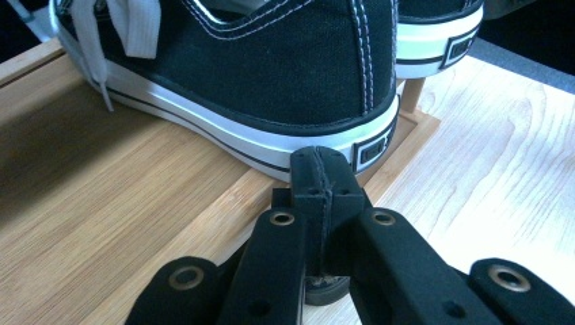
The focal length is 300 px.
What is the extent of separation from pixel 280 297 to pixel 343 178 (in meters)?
0.04

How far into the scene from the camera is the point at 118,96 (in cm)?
16.6

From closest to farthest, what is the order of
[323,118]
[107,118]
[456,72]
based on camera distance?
1. [323,118]
2. [107,118]
3. [456,72]

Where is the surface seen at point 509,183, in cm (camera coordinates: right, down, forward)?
(24.4, 2.3, 32.1)

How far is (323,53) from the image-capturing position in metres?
0.11

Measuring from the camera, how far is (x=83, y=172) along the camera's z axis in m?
0.15

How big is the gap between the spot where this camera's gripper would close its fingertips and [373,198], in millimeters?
228

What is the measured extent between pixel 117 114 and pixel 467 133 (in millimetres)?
377

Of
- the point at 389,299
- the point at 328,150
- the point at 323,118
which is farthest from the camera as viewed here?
the point at 323,118

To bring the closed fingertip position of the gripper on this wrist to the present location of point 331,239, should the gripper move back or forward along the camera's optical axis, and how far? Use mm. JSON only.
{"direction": "back", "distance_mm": 33}

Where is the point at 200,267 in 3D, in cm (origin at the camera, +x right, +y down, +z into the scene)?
(-1.8, 2.2, 6.1)

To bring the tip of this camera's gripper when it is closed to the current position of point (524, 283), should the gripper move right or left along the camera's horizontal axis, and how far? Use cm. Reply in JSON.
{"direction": "right", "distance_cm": 3.5}

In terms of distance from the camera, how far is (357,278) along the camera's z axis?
77mm

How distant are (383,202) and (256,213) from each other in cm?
23.0

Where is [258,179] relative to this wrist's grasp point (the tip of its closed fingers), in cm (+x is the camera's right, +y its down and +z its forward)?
(-2.3, 0.0, 2.3)

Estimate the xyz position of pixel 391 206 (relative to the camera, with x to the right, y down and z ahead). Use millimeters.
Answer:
(112, 47, 319)

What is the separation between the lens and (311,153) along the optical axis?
0.10 m

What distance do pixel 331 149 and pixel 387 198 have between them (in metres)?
0.24

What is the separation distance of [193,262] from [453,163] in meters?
0.35

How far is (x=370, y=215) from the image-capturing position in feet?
0.24

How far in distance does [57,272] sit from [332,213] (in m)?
0.12

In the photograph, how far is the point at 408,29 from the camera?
5.80 inches

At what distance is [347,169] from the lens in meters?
0.09

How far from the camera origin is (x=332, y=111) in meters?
0.12

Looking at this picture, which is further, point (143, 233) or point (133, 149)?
point (133, 149)

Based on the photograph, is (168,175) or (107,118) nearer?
(168,175)

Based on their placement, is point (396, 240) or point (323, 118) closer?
point (396, 240)
